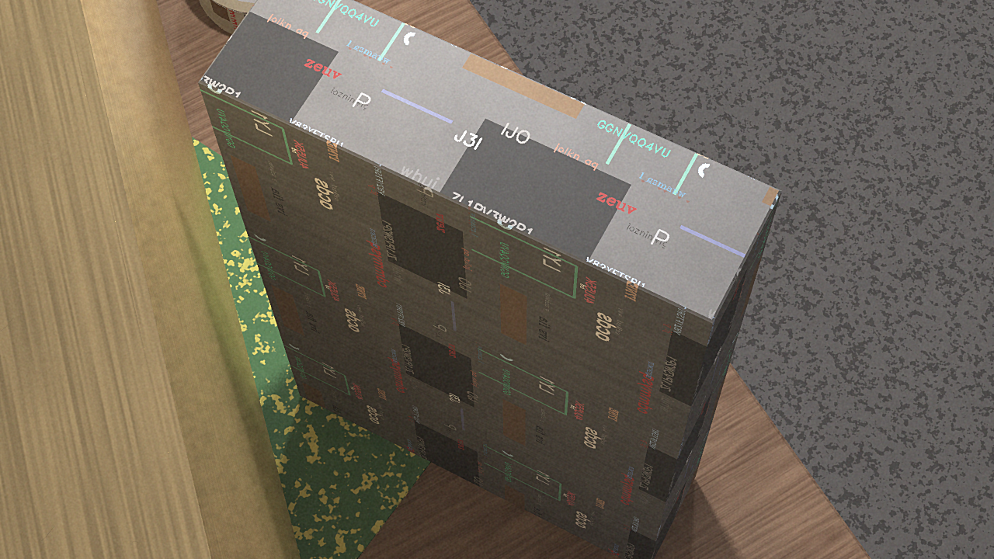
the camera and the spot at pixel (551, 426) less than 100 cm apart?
yes
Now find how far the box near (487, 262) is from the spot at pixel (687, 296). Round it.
roughly 8 cm
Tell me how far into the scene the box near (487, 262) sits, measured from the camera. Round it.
roughly 57 cm
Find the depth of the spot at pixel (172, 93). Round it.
roughly 81 cm
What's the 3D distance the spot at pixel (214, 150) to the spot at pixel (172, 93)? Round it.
roughly 8 cm
